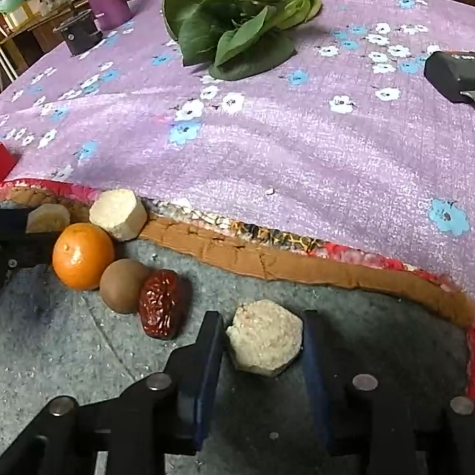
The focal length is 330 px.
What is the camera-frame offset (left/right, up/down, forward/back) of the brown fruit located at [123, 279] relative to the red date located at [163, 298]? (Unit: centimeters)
1.9 left / 0.7 up / 0.2 forward
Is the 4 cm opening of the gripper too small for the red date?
no
